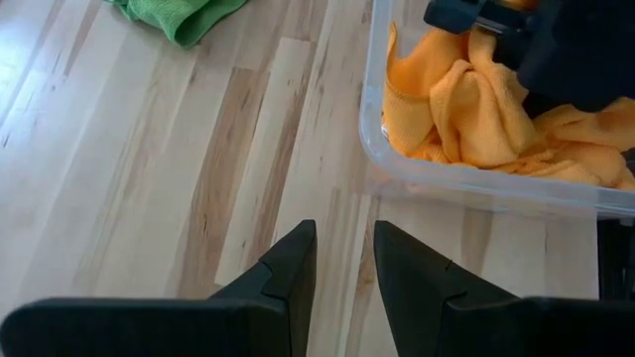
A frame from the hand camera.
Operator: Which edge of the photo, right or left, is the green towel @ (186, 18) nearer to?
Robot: Left.
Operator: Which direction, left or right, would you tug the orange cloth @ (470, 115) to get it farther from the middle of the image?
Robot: Right.
